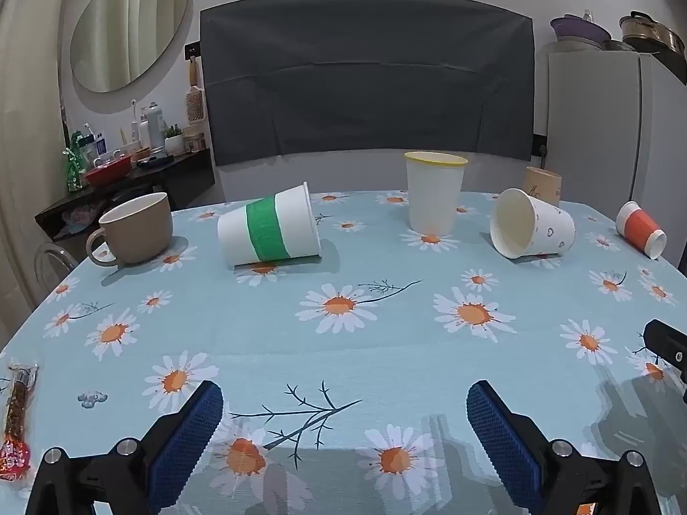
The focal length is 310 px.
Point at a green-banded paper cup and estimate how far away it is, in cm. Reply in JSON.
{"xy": [276, 227], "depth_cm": 25.6}
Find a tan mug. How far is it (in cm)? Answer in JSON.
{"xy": [136, 229], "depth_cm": 28.7}
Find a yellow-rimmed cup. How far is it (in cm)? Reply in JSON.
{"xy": [436, 175], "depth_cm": 28.9}
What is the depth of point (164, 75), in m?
0.693
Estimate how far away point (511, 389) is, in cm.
15.8
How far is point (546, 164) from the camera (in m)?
0.885
